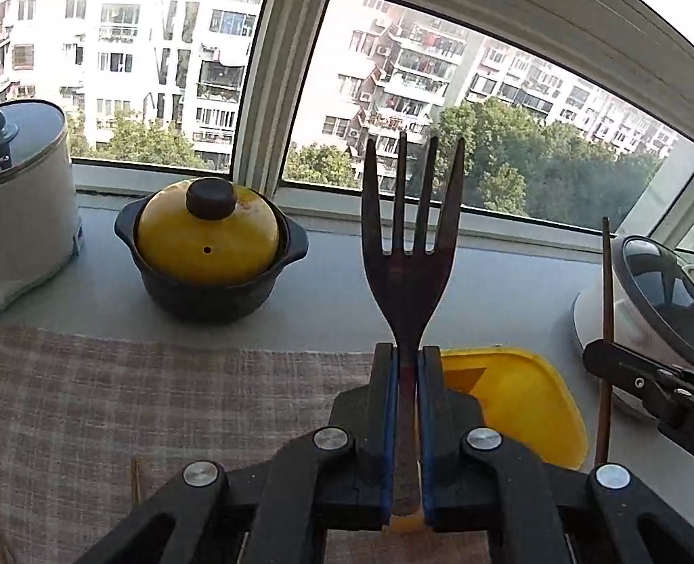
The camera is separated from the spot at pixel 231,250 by 14.4 inches.
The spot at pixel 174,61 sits 16.6 inches from the camera.
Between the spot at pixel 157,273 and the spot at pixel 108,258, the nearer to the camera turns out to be the spot at pixel 157,273.
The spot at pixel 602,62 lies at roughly 16.2 inches from the camera.
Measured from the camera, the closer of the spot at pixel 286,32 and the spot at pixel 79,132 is the spot at pixel 286,32.
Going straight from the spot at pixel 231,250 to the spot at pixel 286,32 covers 9.0 inches.
